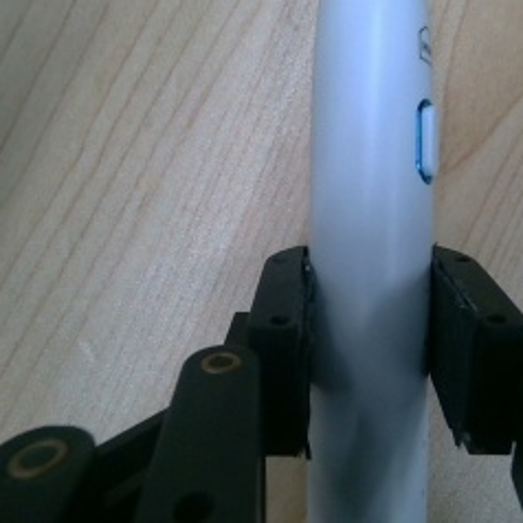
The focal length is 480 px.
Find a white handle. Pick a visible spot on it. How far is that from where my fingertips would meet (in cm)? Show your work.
Where the fingertips would meet: at (359, 268), depth ~ 11.2 cm
White handle: at (370, 194), depth ~ 8.4 cm
Forward = object depth - fingertip depth = 8.4 - 11.2 = -2.8 cm
Right of the fingertips ~ 0.0 cm
Down from the fingertips ~ -1.3 cm
Distance = sqrt(forward**2 + right**2 + down**2) = sqrt((-2.8)**2 + 0.0**2 + (-1.3)**2) = 3.1 cm
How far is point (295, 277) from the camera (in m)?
0.09
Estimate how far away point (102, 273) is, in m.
0.11
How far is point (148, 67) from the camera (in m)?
0.11
